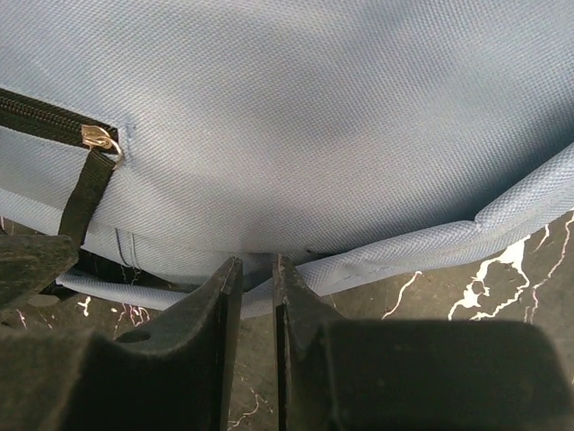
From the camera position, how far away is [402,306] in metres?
0.20

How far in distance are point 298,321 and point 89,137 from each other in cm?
10.7

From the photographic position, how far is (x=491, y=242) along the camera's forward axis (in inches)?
5.53

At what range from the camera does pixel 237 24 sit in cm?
11.8

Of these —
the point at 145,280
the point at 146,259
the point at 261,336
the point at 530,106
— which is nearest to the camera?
the point at 530,106

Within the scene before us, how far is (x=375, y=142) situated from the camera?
0.13 m

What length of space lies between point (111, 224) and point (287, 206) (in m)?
0.08

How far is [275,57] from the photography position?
0.12m

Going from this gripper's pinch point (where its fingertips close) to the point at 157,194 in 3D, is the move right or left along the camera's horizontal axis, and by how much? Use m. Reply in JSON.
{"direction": "left", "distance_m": 0.038}

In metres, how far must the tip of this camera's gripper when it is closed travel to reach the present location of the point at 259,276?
0.02

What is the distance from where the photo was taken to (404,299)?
202 millimetres

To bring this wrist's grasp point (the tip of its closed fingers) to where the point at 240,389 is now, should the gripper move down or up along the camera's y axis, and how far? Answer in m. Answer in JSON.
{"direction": "down", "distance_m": 0.087}

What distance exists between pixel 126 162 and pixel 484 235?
5.12 inches

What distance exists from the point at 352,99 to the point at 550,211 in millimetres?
78

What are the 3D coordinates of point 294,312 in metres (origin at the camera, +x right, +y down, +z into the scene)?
(0.002, 0.022, 0.088)

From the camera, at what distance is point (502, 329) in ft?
0.11

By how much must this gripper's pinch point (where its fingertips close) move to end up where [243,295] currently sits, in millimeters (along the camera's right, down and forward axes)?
(-8, 17, 26)

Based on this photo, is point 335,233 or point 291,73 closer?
point 291,73

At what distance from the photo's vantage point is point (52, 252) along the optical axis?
4.46 inches

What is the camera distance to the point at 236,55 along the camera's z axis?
0.12 m

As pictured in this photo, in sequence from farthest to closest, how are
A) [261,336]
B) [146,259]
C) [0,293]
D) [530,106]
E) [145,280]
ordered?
[261,336]
[145,280]
[146,259]
[530,106]
[0,293]

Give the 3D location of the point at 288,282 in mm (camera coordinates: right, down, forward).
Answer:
(0, 19, 111)

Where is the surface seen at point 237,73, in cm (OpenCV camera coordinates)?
(-1.6, -4.6, 12.6)

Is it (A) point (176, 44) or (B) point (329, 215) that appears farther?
(B) point (329, 215)

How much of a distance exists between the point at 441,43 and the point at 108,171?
0.12 metres

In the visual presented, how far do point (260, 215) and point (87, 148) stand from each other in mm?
69

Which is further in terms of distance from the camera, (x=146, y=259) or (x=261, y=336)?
(x=261, y=336)
